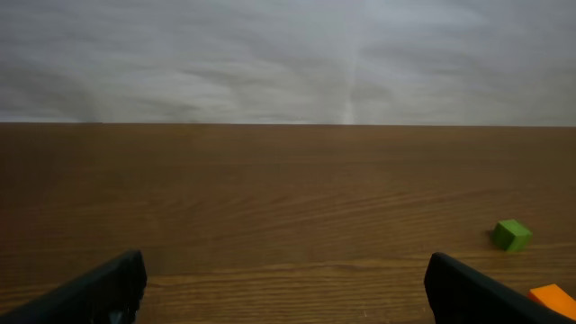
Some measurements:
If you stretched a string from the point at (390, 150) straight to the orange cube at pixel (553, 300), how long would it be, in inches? 13.2 in
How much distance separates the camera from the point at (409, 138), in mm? 639 mm
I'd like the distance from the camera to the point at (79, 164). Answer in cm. 46.1 cm
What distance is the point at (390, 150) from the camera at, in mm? 579 mm
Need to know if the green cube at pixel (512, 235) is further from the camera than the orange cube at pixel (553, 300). yep
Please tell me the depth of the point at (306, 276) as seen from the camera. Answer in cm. 30.4 cm
